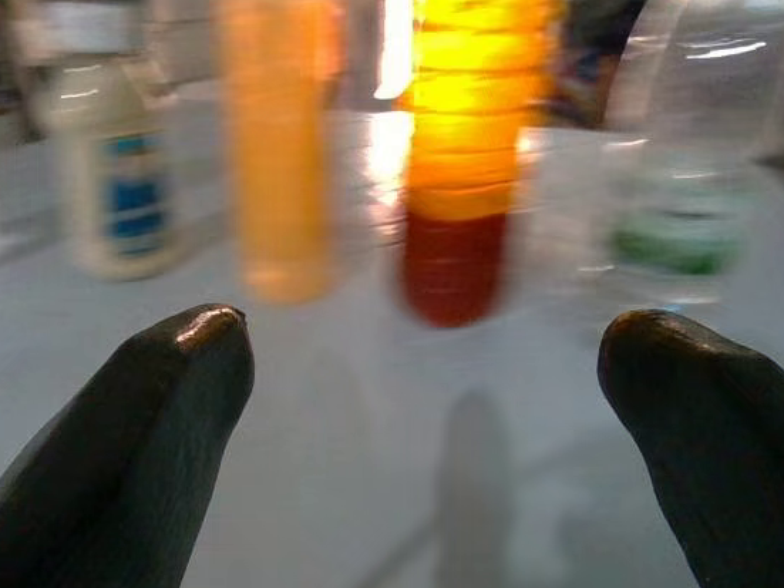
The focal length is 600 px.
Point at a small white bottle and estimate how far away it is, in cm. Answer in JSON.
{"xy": [101, 104], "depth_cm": 30.7}
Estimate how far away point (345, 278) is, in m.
0.364
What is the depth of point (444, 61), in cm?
25.2
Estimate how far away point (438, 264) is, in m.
0.300
